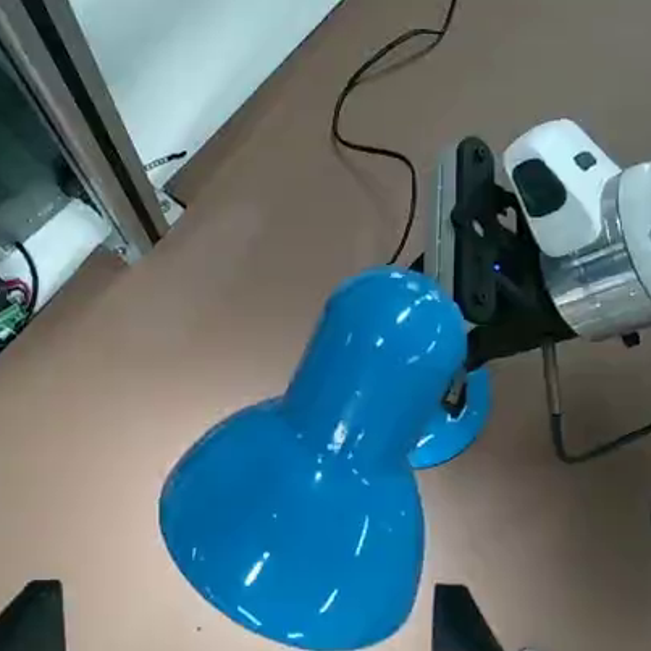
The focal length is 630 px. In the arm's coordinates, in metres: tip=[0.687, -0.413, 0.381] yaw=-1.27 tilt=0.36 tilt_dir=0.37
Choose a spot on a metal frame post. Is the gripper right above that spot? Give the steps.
Metal frame post: at (71, 121)
Where the gripper would land: (269, 576)
Offset right in the image: about -0.134 m
Offset up in the image: about 0.267 m
Image right, in the arm's axes = (cos(yaw), sin(yaw)) = (cos(-1.27), sin(-1.27)) = (0.296, -0.955)
Image up, in the arm's axes = (-sin(yaw), cos(yaw)) = (0.955, 0.296)
Move = offset right * image right + offset up * image up = -0.134 * (0.296, -0.955) + 0.267 * (0.955, 0.296) = (0.215, 0.207) m
Goal = tip + move = (0.687, -0.413) + (0.215, 0.207) = (0.902, -0.206) m
Length of the move = sqrt(0.215^2 + 0.207^2) = 0.298 m
Lined up (within 0.02 m)? 0.298 >= 0.02, so no
